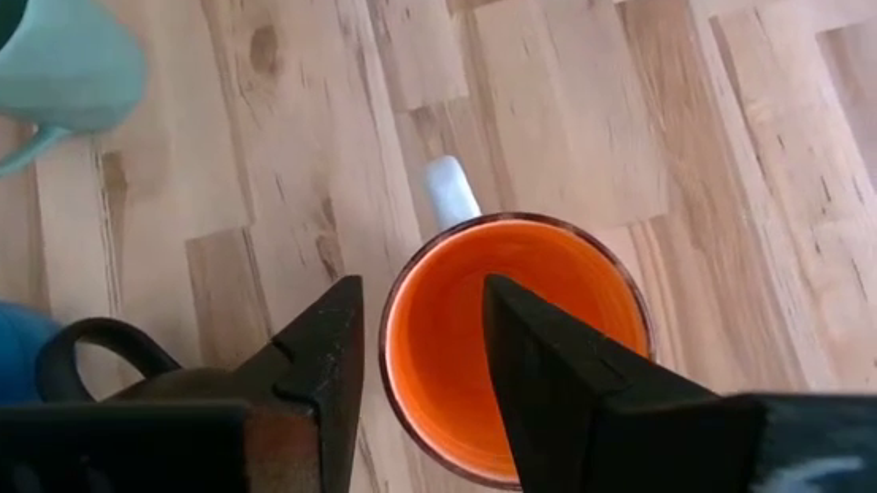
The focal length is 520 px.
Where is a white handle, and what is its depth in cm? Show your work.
Position in the image: (455, 206)
Edges: (431, 198), (466, 184)
Span in pixels = √((466 − 431)² + (198 − 184)²) = 38 px
Real span ≈ 1.4 cm
Depth = focal length × real span ÷ span in pixels = 520 × 1.4 ÷ 38 = 19.2 cm
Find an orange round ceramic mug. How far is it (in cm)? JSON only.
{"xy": [522, 246], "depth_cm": 18.1}
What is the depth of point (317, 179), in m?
0.290
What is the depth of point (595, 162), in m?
0.271
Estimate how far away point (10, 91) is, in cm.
23.1
